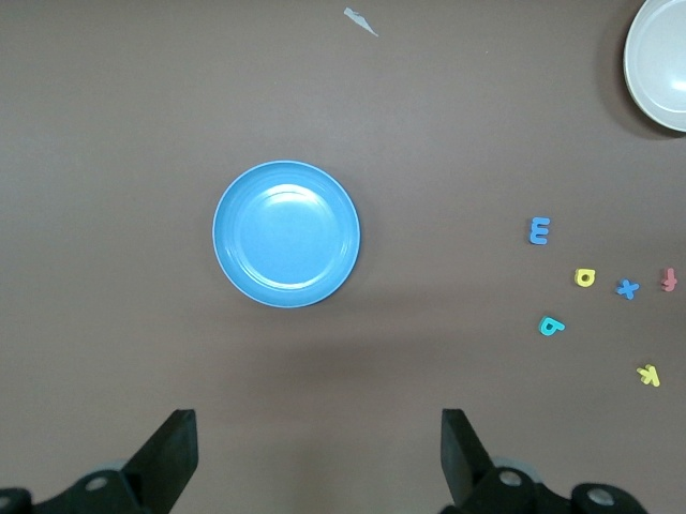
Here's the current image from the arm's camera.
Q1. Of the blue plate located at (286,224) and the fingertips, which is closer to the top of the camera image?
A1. The blue plate located at (286,224)

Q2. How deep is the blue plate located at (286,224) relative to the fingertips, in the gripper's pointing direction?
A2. Approximately 416 mm

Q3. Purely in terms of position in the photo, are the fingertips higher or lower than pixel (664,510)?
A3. Higher

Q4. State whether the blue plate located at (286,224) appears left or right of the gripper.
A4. Left

